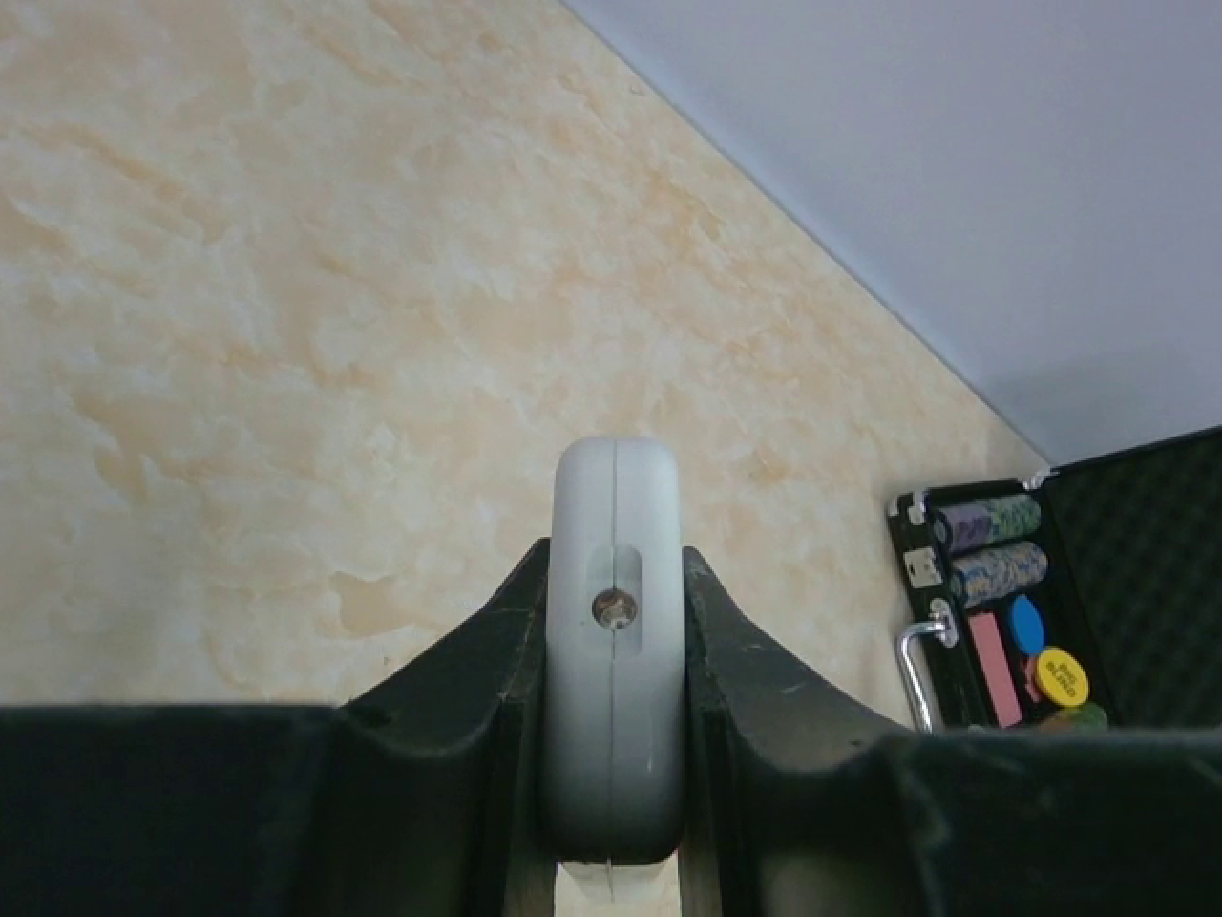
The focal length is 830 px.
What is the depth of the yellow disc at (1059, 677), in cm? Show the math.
Physical size: about 5.5 cm
Edge pixels: (1038, 655), (1085, 703)
Size in pixels = sqrt((1085 - 1038)^2 + (703 - 655)^2) = 67 px
Depth = focal length * physical size / size in pixels = 830 * 5.5 / 67 = 68.1 cm
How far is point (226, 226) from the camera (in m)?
0.383
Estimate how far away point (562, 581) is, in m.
0.102
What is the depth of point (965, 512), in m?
0.668
